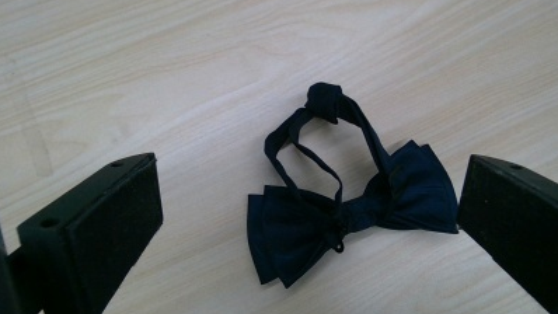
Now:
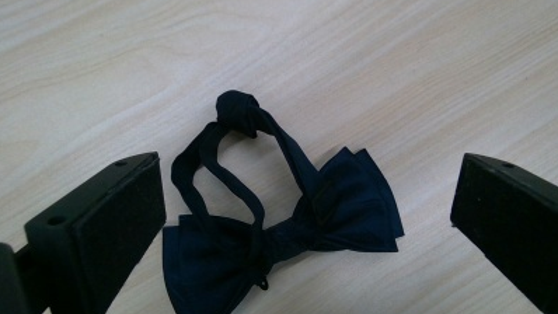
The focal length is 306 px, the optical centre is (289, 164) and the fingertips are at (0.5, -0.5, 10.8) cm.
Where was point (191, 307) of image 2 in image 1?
[271, 264]
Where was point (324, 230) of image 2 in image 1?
[393, 207]
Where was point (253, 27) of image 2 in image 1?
[333, 36]
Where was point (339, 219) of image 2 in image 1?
[406, 199]
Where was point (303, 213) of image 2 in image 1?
[374, 192]
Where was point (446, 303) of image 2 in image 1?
[501, 290]
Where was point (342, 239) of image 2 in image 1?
[409, 216]
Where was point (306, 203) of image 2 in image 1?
[378, 183]
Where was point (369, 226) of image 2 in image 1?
[432, 209]
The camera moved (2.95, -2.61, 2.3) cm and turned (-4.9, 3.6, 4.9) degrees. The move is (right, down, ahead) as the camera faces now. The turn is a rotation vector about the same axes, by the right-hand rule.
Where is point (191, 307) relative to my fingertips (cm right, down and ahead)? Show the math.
In image 1: (271, 264)
Lens distortion: small
Corrected for the turn = (271, 264) rotated by (4.9, -3.6, -4.9) degrees = (260, 238)
Parallax in x = 260 - 191 = 69 px
Pixels from centre = 260 - 289 = -29 px
Depth = (focal length × move right - pixels from centre × move ahead) / parallax = (306 × 2.95 - (-29) × 2.3) / 69 = (902.7 - (-66.7)) / 69 = 969.4 / 69 = 14.0 cm
Right of the camera = (x - centre x) × depth / focal length = (191 - 289) × 14.0 / 306 = -4.5 cm
Down from the camera = (y - centre y) × depth / focal length = (307 - 164) × 14.0 / 306 = 6.5 cm
From the fingertips = (right, down, depth) - fingertips = (-4.5, 6.5, 14.0) - (0.5, -0.5, 10.8) = (-5.0, 7.0, 3.2) cm
Between the fingers? no
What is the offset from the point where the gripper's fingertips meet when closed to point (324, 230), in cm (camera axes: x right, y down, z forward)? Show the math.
In image 1: (393, 207)
Lens distortion: small
Corrected for the turn = (393, 207) rotated by (4.9, -3.6, -4.9) degrees = (373, 172)
Parallax in y = 172 - 230 = -58 px
Pixels from centre = 172 - 164 = 8 px
Depth = (focal length × move down - pixels from centre × move ahead) / parallax = (306 × (-2.61) - 8 × 2.3) / (-58) = (-798.66 - 18.4) / (-58) = -817.06 / (-58) = 14.1 cm
Right of the camera = (x - centre x) × depth / focal length = (324 - 289) × 14.1 / 306 = 1.6 cm
Down from the camera = (y - centre y) × depth / focal length = (230 - 164) × 14.1 / 306 = 3.0 cm
From the fingertips = (right, down, depth) - fingertips = (1.6, 3.0, 14.1) - (0.5, -0.5, 10.8) = (1.1, 3.5, 3.3) cm
Between the fingers? no
